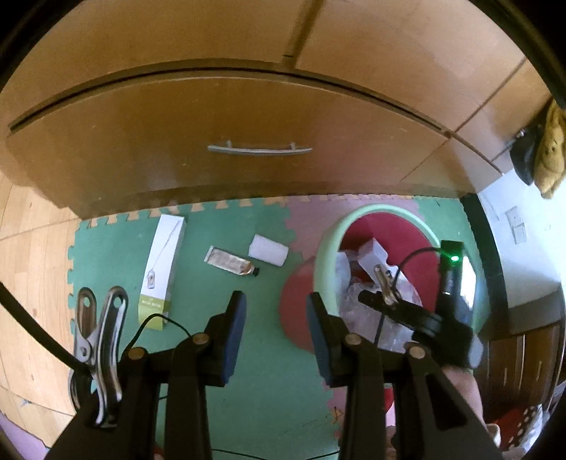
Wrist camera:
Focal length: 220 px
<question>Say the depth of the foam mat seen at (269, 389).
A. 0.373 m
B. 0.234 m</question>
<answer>A</answer>
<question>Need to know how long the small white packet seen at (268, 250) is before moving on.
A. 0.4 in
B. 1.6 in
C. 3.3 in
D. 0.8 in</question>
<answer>C</answer>
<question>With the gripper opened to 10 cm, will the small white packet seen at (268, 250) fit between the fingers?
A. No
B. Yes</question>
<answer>B</answer>
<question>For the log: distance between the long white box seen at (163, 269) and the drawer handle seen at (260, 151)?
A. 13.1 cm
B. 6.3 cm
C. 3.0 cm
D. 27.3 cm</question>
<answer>D</answer>
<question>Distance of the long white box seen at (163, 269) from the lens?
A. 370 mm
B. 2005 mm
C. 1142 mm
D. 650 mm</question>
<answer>A</answer>
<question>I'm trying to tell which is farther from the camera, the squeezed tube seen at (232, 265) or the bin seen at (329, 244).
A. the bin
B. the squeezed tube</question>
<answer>B</answer>
